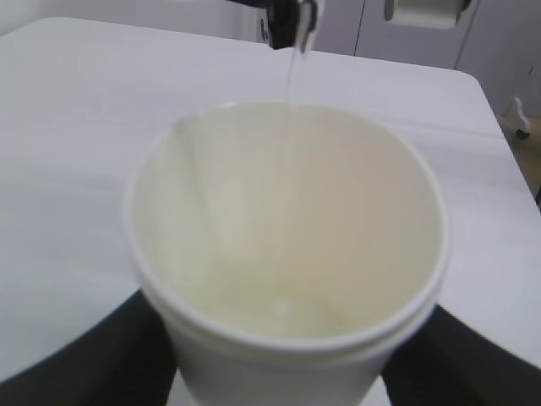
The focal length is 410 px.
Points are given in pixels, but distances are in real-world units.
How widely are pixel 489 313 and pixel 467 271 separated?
0.098ft

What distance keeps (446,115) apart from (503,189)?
0.123m

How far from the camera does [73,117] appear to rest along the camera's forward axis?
364 mm

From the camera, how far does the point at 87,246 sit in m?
0.247

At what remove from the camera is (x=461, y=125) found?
40.8 centimetres

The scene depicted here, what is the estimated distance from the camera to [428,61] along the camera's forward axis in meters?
1.674

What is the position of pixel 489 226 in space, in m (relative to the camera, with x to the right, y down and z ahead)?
(0.151, 0.026, 0.289)

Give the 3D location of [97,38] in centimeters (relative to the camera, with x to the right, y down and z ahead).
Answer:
(-21.4, -18.7, 52.0)

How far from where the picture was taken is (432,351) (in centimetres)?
8.0

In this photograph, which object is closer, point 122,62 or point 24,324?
point 24,324

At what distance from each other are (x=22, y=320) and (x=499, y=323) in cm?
24.3

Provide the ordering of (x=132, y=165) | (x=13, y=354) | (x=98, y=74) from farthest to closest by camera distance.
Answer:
(x=98, y=74), (x=132, y=165), (x=13, y=354)

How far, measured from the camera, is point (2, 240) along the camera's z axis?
0.242m

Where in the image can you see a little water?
(279, 309)

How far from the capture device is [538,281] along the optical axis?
0.826 feet

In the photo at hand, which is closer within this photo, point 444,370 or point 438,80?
point 444,370

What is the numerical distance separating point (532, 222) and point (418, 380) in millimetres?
260

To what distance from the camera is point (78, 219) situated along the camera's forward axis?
0.264 meters
